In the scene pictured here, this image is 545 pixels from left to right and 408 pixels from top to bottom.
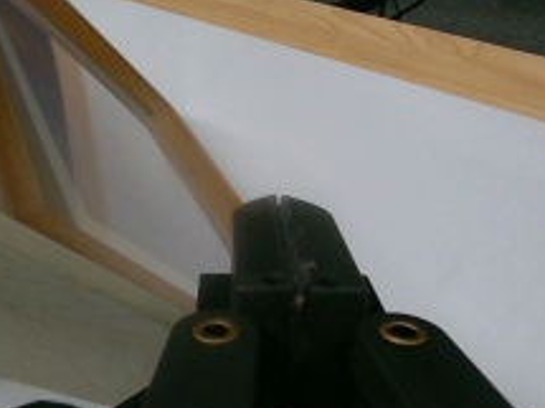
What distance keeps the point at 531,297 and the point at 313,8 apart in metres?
0.325

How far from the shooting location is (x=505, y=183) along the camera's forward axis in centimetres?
30.7

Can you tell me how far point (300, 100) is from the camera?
14.64 inches

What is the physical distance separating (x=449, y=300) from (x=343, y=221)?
6.7 cm

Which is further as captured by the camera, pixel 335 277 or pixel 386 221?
pixel 386 221

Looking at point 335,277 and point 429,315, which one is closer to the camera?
point 335,277

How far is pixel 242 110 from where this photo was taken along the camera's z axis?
37.0cm

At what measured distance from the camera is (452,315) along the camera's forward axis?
25.4cm

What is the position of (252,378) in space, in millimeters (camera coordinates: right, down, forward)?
(-2, 20, 62)

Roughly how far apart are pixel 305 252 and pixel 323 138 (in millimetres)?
262

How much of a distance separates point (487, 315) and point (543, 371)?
0.031 m

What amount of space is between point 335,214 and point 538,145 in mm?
124

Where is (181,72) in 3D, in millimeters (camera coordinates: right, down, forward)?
(-68, -98, 408)

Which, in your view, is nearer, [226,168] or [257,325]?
[257,325]

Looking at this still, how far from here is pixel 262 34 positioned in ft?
1.533

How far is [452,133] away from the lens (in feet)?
1.111

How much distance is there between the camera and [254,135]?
1.152ft

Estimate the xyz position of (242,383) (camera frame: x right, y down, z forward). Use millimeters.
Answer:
(-4, 20, 61)

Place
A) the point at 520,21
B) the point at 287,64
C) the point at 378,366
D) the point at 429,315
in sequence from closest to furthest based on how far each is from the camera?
the point at 378,366, the point at 429,315, the point at 287,64, the point at 520,21

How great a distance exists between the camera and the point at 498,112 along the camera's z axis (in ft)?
1.139

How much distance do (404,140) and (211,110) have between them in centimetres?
12.7

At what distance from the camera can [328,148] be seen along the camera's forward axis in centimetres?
33.7

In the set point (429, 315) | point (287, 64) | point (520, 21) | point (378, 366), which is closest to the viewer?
point (378, 366)
